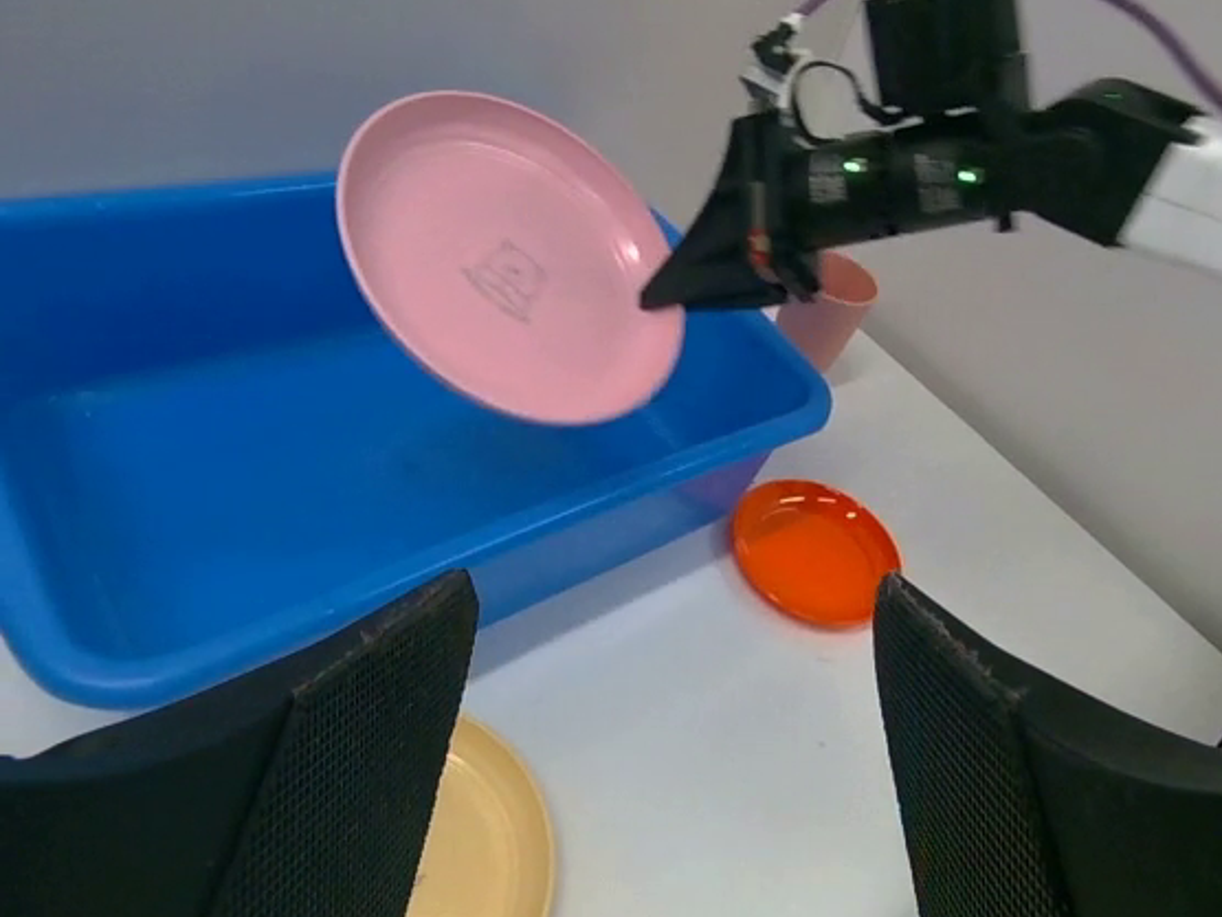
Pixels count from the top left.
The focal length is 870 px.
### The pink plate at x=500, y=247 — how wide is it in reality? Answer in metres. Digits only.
0.197

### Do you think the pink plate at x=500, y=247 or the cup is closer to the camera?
pink plate

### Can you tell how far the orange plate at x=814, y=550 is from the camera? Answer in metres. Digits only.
0.733

